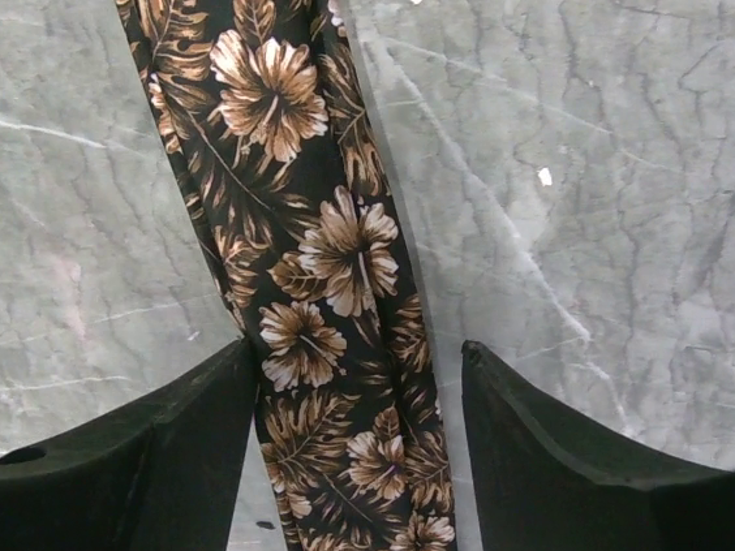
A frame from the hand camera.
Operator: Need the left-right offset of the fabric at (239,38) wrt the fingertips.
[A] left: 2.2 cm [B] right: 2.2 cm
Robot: A
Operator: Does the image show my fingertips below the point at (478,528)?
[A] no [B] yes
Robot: A
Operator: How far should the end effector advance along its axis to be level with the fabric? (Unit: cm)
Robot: 2.7 cm.
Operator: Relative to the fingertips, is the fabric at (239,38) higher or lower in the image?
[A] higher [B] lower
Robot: A
